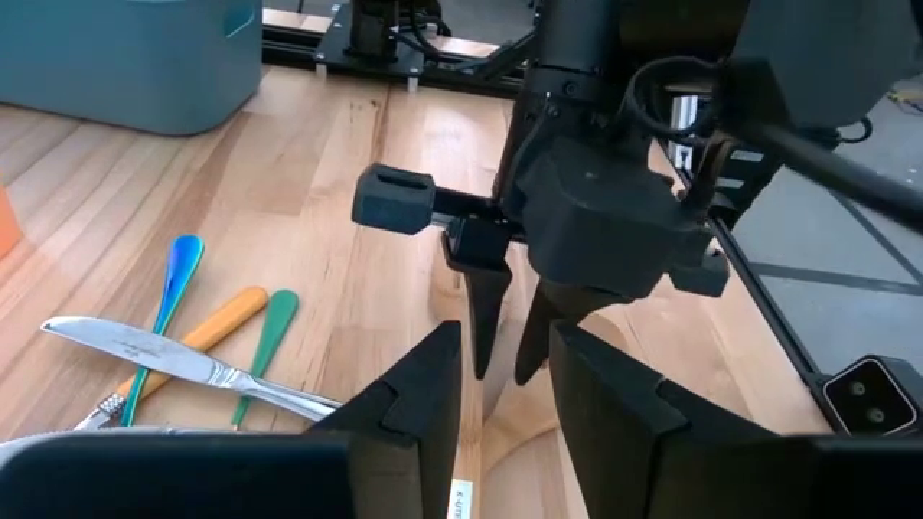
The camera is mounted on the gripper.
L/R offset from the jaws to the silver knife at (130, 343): 8 inches to the left
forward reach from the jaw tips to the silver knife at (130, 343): 5 inches
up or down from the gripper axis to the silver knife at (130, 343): down
